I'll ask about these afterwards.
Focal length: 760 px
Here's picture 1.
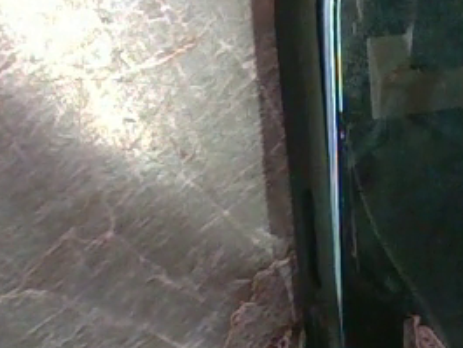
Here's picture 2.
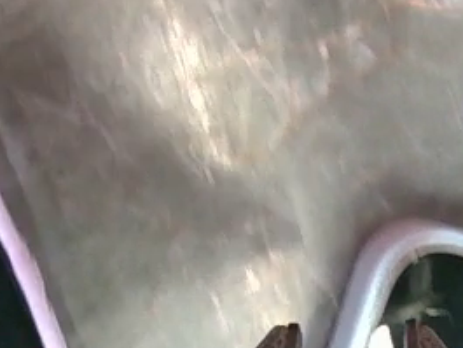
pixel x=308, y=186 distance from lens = 17 centimeters.
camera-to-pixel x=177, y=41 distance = 15 centimeters.
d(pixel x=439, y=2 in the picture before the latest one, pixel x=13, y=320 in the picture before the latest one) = 9 centimeters.
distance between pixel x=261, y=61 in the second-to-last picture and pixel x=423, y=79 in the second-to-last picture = 3 centimeters.
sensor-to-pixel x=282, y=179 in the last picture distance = 17 centimeters.
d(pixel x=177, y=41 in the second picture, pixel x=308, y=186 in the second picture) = 4 centimeters.
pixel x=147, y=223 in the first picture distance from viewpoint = 13 centimeters.
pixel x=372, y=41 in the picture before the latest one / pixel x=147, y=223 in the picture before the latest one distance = 5 centimeters.
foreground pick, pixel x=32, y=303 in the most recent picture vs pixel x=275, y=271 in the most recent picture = Pixel x=32, y=303 in the most recent picture.
